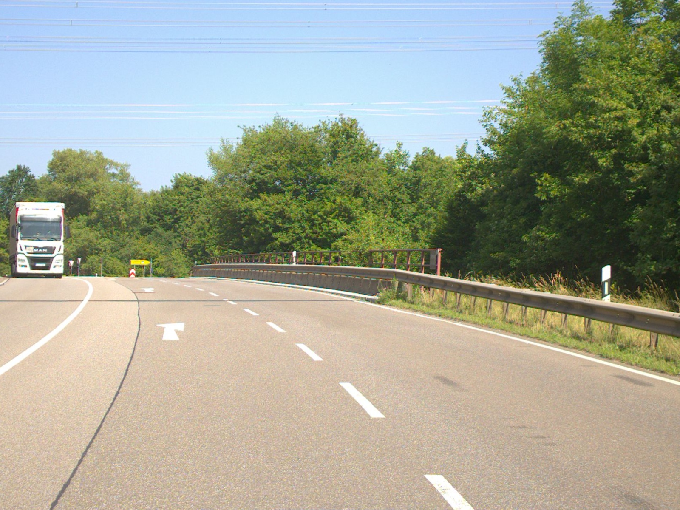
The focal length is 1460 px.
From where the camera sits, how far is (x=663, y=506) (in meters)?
8.33

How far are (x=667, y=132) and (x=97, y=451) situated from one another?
24.3m

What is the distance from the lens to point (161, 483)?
9.00 meters

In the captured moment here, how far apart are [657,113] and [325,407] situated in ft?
71.5

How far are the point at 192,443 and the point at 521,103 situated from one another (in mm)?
31585

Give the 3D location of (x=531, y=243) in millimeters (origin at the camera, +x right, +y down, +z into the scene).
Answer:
(4967, -294, 37916)

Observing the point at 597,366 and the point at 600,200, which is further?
the point at 600,200

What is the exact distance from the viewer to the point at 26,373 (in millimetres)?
15917

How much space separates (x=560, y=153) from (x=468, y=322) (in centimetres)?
1089

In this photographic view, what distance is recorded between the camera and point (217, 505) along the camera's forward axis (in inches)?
324

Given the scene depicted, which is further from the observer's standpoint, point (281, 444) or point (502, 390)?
point (502, 390)

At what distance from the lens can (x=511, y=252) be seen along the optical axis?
3852 cm

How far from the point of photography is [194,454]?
10.2 metres

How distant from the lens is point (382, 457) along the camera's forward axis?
10049 mm

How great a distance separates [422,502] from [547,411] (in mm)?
4765

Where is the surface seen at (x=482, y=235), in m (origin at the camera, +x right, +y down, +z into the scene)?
(4.31, -0.58, 44.07)

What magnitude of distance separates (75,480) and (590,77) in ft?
96.9

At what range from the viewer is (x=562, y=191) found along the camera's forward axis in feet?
115

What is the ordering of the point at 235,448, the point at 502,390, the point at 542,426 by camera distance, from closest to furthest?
the point at 235,448
the point at 542,426
the point at 502,390

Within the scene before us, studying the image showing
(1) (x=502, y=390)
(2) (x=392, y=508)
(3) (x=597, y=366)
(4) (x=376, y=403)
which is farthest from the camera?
(3) (x=597, y=366)

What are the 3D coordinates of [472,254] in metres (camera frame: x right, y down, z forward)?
(4.07, -0.02, 44.64)

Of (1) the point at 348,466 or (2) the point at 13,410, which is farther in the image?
(2) the point at 13,410

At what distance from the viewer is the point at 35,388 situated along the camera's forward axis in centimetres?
1441
